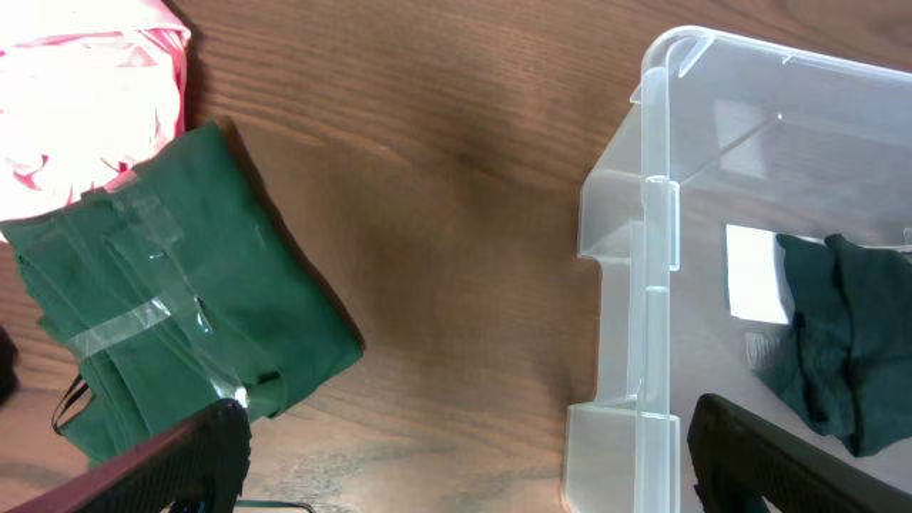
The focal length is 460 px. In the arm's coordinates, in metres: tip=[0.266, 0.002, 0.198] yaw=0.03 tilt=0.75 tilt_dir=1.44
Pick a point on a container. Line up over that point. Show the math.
Container: pixel (761, 143)
Where the gripper would land: (407, 400)
Offset right in the image ≈ 0.218 m
Offset up in the image ≈ 0.162 m
Image right, in the arm's axes = (cos(yaw), sin(yaw)) = (cos(0.03), sin(0.03)) = (1.000, 0.030)
Image up, in the arm's axes = (-sin(yaw), cos(yaw)) = (-0.030, 1.000)
Move = offset right · image right + offset up · image up = 0.218 · (1.000, 0.030) + 0.162 · (-0.030, 1.000) = (0.213, 0.169) m
Goal = tip + move = (0.266, 0.002) + (0.213, 0.169) = (0.479, 0.171) m
Distance to move = √(0.213² + 0.169²) = 0.272 m
Already lined up (within 0.02 m)? 0.272 ≥ 0.02, so no
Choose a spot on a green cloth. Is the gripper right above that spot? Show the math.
Green cloth: pixel (841, 376)
Where the gripper would land: (407, 400)
Offset right in the image ≈ 0.305 m
Offset up in the image ≈ 0.017 m
Image right, in the arm's axes = (cos(yaw), sin(yaw)) = (cos(0.03), sin(0.03)) = (1.000, 0.030)
Image up, in the arm's axes = (-sin(yaw), cos(yaw)) = (-0.030, 1.000)
Move = offset right · image right + offset up · image up = 0.305 · (1.000, 0.030) + 0.017 · (-0.030, 1.000) = (0.304, 0.026) m
Goal = tip + move = (0.266, 0.002) + (0.304, 0.026) = (0.570, 0.028) m
Distance to move = √(0.304² + 0.026²) = 0.305 m
Lined up (within 0.02 m)? 0.305 ≥ 0.02, so no
